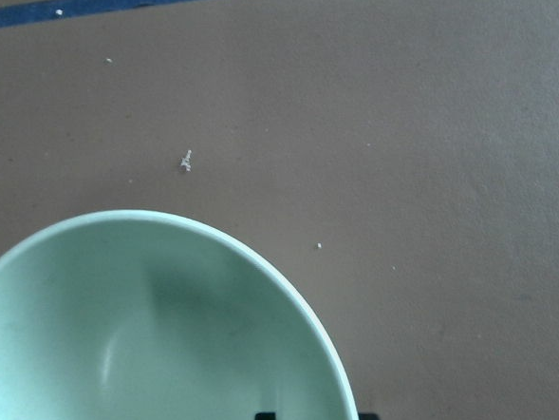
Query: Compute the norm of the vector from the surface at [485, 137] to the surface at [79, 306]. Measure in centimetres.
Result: 16.6 cm
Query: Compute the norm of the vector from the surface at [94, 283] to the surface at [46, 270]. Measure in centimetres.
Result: 1.7 cm
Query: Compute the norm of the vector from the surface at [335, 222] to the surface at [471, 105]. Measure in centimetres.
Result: 6.9 cm
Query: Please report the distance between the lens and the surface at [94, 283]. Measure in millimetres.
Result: 158 mm
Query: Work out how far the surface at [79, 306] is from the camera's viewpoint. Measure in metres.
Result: 0.162 m
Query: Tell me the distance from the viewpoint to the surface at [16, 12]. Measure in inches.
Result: 8.0 in
